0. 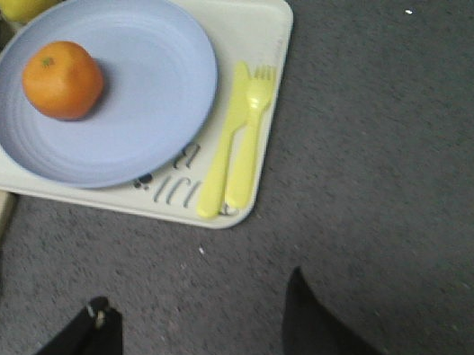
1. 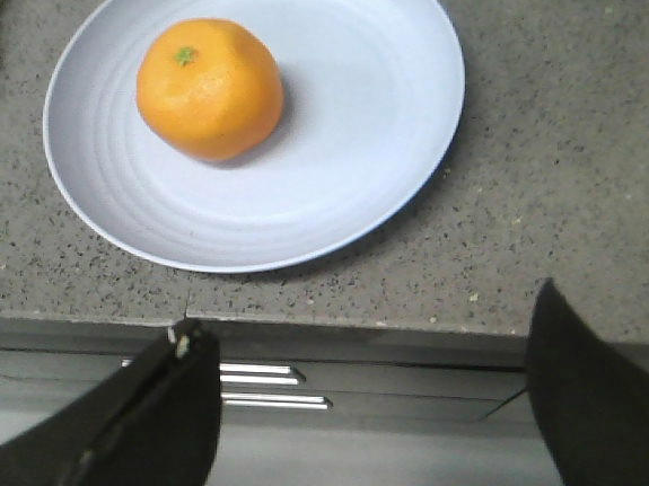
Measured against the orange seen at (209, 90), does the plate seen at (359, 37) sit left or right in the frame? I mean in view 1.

right

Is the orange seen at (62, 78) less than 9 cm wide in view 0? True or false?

true

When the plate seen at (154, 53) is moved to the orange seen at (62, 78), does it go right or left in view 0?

left

